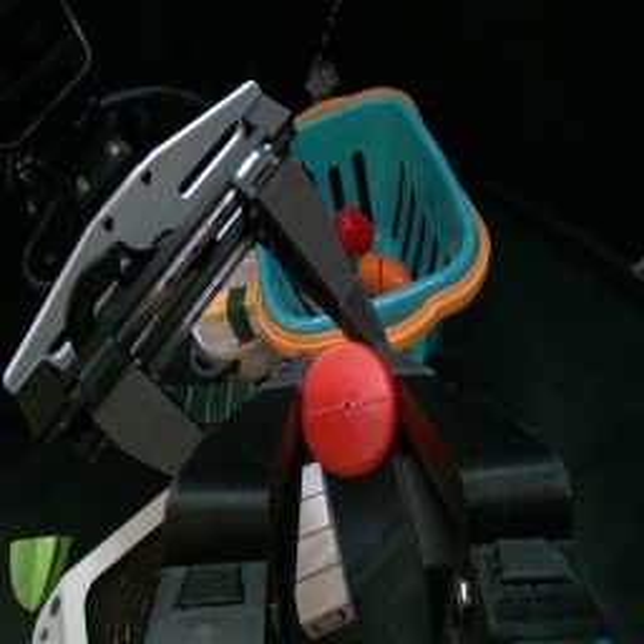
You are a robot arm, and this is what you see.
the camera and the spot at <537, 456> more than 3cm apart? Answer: Yes
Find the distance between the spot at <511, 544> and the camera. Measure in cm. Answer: 7cm
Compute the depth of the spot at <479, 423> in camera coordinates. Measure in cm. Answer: 9cm
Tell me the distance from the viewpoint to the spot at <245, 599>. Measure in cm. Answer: 7cm
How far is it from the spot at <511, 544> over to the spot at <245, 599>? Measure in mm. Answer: 48mm
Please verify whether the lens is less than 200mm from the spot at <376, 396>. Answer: Yes
